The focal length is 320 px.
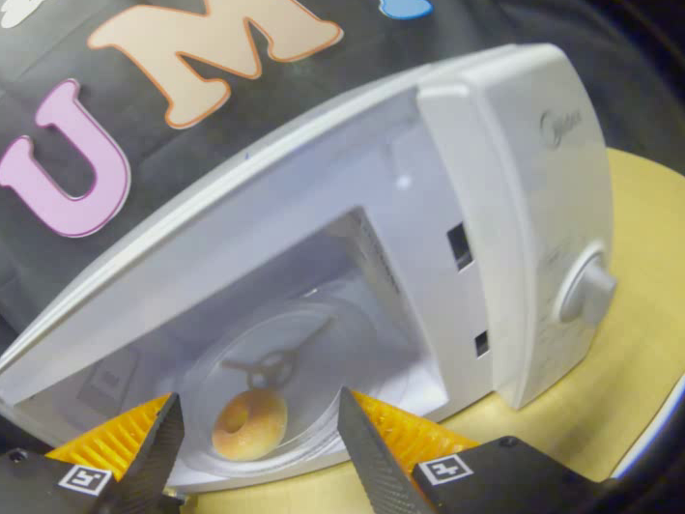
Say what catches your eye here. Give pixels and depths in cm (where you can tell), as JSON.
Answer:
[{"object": "control knob", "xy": [586, 289]}, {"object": "donut", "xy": [249, 422]}, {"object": "turntable", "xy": [311, 347], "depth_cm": 30.3}]

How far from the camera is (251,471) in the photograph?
196 millimetres

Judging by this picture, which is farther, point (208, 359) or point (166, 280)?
point (208, 359)

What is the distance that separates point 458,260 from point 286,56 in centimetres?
52.0

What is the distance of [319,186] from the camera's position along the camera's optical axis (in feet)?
0.353

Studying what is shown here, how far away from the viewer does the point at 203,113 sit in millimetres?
433

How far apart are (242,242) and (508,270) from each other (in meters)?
0.113

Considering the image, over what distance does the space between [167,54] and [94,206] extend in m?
0.346

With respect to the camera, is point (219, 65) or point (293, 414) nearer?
point (293, 414)

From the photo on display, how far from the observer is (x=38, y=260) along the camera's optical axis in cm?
40.0

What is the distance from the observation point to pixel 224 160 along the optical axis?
481mm

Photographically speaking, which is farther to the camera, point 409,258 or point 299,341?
point 299,341

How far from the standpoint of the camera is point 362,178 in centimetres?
11.1

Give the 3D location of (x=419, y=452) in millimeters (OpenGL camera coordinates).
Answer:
(33, -75, -87)

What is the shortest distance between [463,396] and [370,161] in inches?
7.67

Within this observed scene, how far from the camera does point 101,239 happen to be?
445 mm

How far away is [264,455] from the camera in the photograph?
204 mm

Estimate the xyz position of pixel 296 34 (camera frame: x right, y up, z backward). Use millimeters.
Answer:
(-44, 458, -424)
